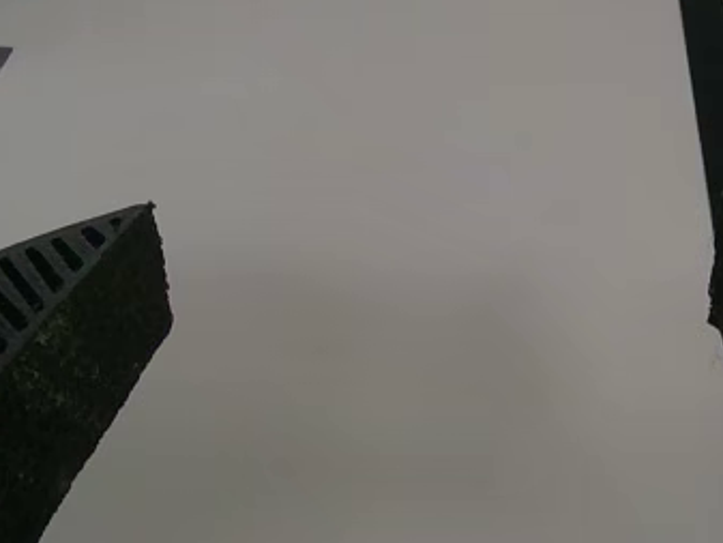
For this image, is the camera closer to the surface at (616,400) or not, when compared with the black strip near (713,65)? yes
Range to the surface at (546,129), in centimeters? Approximately 38.6 centimeters.
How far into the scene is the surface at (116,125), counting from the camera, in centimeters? 41.7 centimeters or so.
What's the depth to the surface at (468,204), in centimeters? Depth: 36.5 centimeters.
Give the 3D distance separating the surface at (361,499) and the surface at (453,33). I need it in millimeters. It comes to 249 millimeters.
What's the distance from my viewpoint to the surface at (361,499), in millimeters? That's 295 millimeters.
